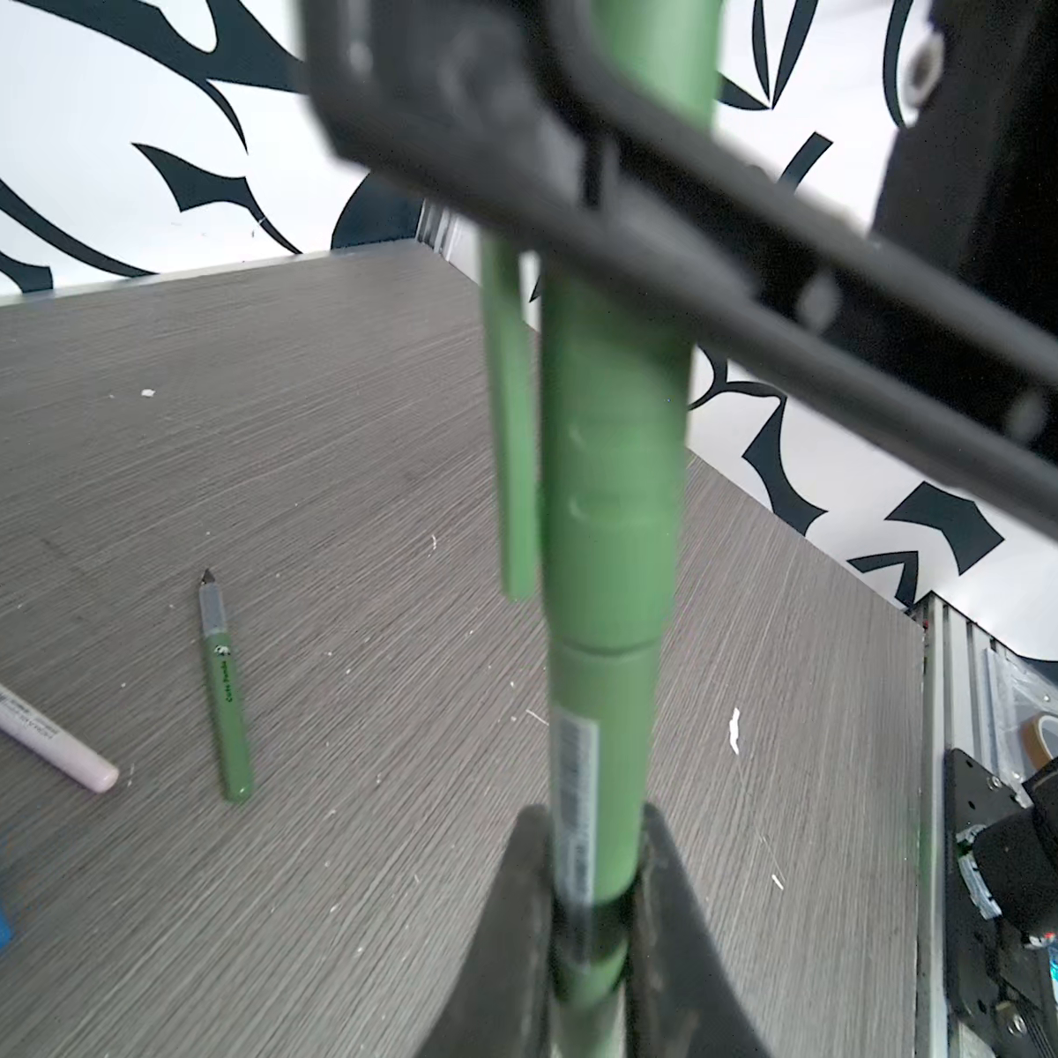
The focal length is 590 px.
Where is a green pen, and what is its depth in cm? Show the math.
Pixel: (219, 644)
Edge pixels: (207, 568), (241, 802)
Size in pixels = sqrt((241 - 207)^2 + (802 - 568)^2) = 236 px
Real size: about 12.5 cm
Depth = focal length * real size / size in pixels = 590 * 12.5 / 236 = 31.2 cm
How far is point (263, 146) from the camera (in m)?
0.536
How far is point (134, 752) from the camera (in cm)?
26.6
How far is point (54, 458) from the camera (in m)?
0.343
